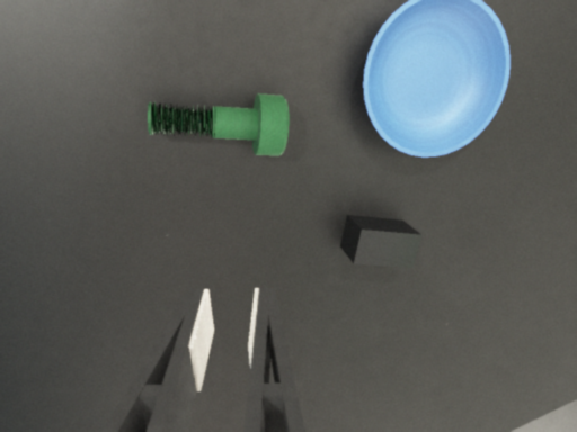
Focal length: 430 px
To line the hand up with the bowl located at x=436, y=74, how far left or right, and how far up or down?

I'd say 4.5 inches to the right and 0.3 inches up.

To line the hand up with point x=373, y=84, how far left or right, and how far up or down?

I'd say 2.7 inches to the right and 0.2 inches up.

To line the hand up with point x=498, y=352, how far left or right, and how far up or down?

I'd say 8.3 inches to the right and 9.7 inches down.

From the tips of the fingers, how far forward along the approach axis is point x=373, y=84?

Approximately 8.7 inches.

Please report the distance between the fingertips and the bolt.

The gap is 7.2 inches.

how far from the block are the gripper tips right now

8.9 inches from the fingertips.

